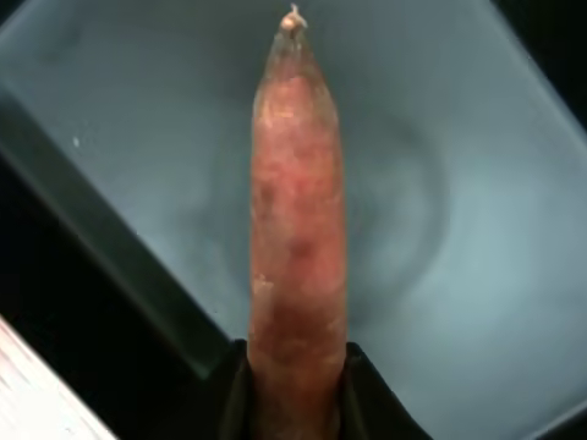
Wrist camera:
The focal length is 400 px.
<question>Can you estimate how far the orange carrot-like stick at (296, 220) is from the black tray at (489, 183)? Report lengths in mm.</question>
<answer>I'd say 99 mm.</answer>
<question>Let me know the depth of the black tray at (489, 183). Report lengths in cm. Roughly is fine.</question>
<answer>It's about 15 cm away.</answer>
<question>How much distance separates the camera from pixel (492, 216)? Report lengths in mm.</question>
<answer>It's roughly 147 mm from the lens.</answer>
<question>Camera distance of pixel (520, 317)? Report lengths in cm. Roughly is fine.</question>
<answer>15 cm from the camera.</answer>
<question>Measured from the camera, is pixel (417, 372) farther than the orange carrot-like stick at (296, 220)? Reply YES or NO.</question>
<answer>YES</answer>
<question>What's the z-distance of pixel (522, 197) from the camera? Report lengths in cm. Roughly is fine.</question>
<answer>Estimated at 14 cm.</answer>
